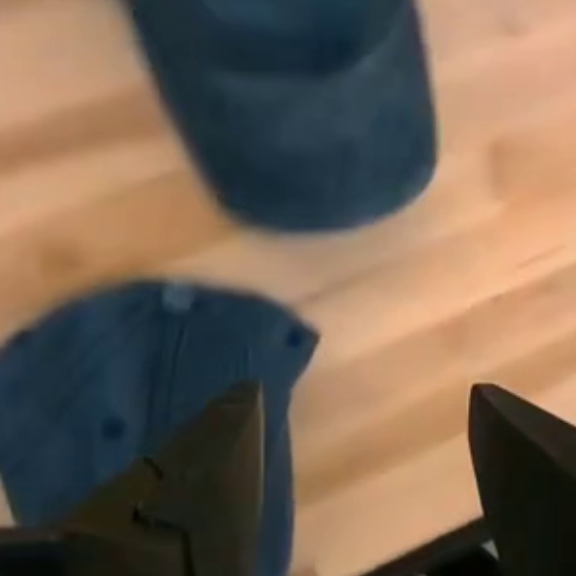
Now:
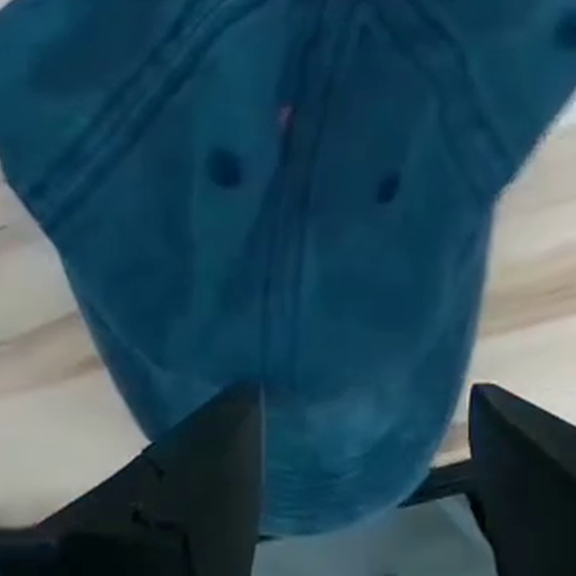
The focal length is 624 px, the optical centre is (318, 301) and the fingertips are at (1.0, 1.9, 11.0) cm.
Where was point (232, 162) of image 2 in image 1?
[116, 425]
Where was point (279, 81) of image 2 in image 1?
[140, 376]
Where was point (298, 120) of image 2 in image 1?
[155, 394]
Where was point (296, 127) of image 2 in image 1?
[155, 398]
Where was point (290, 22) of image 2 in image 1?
[145, 346]
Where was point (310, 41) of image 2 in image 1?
[157, 353]
